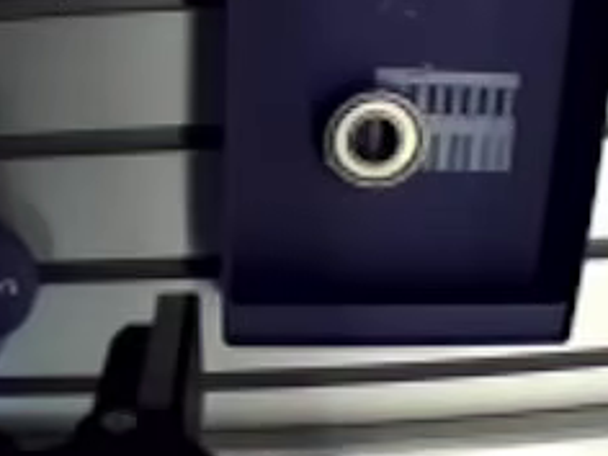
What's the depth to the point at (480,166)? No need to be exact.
Around 35 centimetres

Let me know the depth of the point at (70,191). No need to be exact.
Around 35 centimetres

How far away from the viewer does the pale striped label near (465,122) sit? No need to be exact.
Around 34 centimetres

